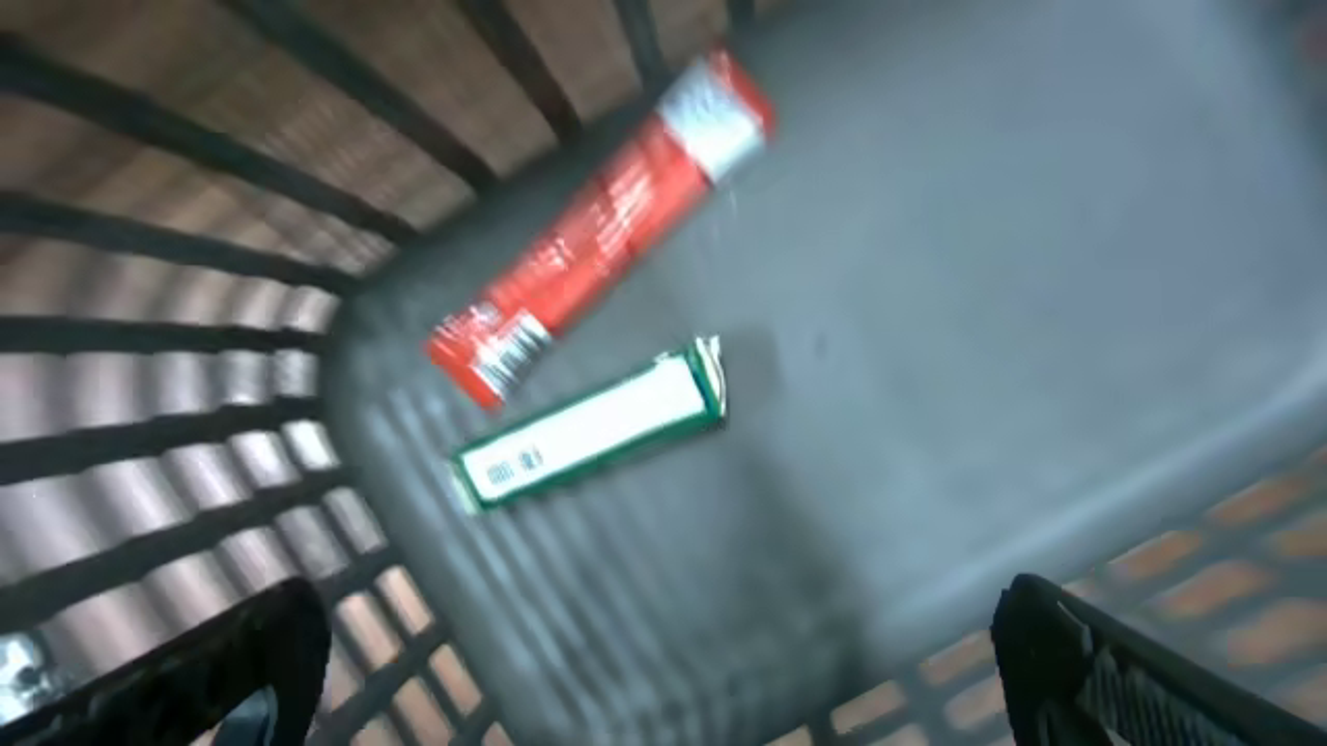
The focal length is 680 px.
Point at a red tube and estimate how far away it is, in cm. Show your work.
Position in the image: (604, 231)
Endpoints: (452, 381), (752, 80)
Apparent span = sqrt((752 - 452)**2 + (381 - 80)**2) = 425 px
Real span ~ 15.8 cm
Distance = focal length * real span / apparent span = 680 * 15.8 / 425 = 25.3 cm
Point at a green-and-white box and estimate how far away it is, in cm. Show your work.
Position in the image: (591, 423)
Endpoints: (460, 491), (722, 375)
Apparent span = sqrt((722 - 460)**2 + (491 - 375)**2) = 287 px
Real span ~ 9.8 cm
Distance = focal length * real span / apparent span = 680 * 9.8 / 287 = 23.2 cm
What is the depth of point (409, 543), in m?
0.26
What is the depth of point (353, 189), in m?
0.21
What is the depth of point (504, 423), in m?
0.26
